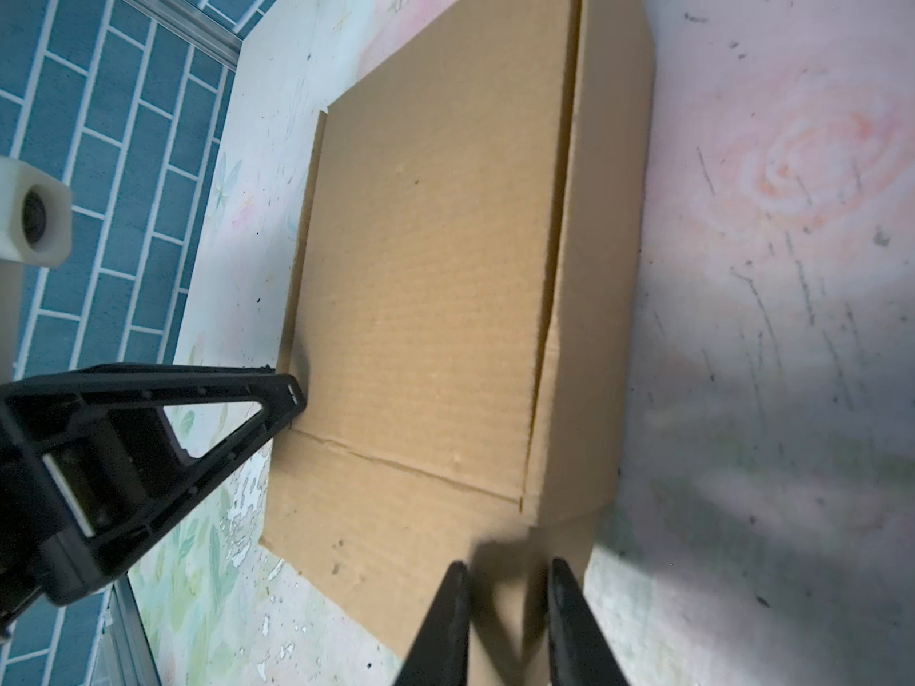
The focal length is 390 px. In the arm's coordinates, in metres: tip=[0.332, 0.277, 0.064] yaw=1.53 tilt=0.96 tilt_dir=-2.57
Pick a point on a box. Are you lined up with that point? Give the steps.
Box: pixel (453, 344)
Going straight down, the gripper lands at: (498, 580)
Offset right in the image ≈ -0.011 m
Offset up in the image ≈ 0.058 m
Image right, in the arm's axes = (cos(yaw), sin(yaw)) = (cos(1.53), sin(1.53)) = (0.041, 0.999)
Image up, in the arm's axes = (-sin(yaw), cos(yaw)) = (-0.999, 0.041)
Move = offset right × image right + offset up × image up = -0.011 × (0.041, 0.999) + 0.058 × (-0.999, 0.041) = (-0.058, -0.009) m
Target = tip + move = (0.332, 0.277) + (-0.058, -0.009) = (0.274, 0.268) m
Distance to move = √((-0.058)² + (-0.009)²) = 0.059 m
Lined up (within 0.02 m)? 0.059 ≥ 0.02, so no
